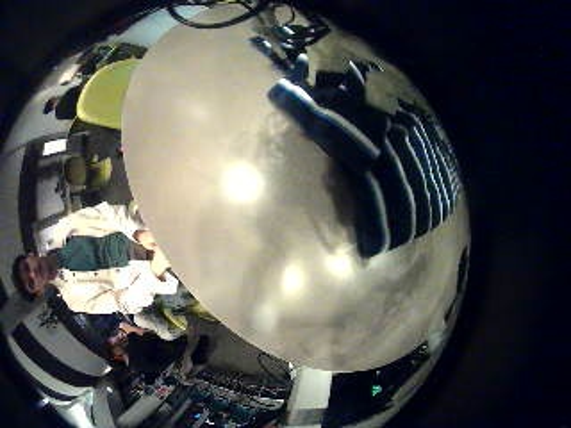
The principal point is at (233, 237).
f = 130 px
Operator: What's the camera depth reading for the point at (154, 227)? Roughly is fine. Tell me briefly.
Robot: Estimated at 0.16 m.
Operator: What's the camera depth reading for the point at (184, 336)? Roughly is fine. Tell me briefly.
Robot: Estimated at 1.02 m.
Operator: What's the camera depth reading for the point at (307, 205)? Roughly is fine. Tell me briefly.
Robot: Estimated at 0.08 m.
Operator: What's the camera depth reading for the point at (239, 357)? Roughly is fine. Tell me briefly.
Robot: Estimated at 1.58 m.
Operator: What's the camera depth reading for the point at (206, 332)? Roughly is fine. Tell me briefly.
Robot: Estimated at 1.49 m.
